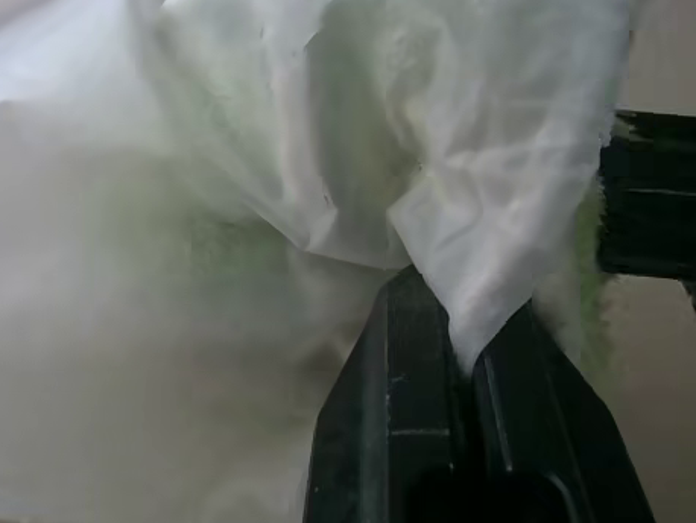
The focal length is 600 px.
Q: How far is point column 514, row 323 located from point column 564, row 383 in mm? Tell me briefly.
A: roughly 8 mm
Q: Find the distance between point column 493, row 403 and the camera. In mm, please. Tell me briefly.
A: I'd estimate 62 mm.
Q: Tell me how far into the scene point column 575, row 145 sits, measured from the camera. In mm, please. Tell me briefly.
A: 68 mm, roughly.
Q: At what distance from the camera does point column 514, row 323 appear in mm? Tell me briefly.
A: Roughly 66 mm from the viewpoint.
Q: How far off is point column 465, row 377 from whoever took this picture in mm? Tell me briefly.
A: About 67 mm.
Q: How much distance separates the camera from point column 543, row 215 in mm? Tell me briefly.
A: Somewhere near 66 mm.
Q: how far away is point column 420, row 379 from the camera in this shot
In mm, please. Tell me briefly.
A: That's 64 mm.
Q: What is the distance between the camera and point column 564, row 383 in mm? Tell me briefly.
A: Roughly 63 mm.
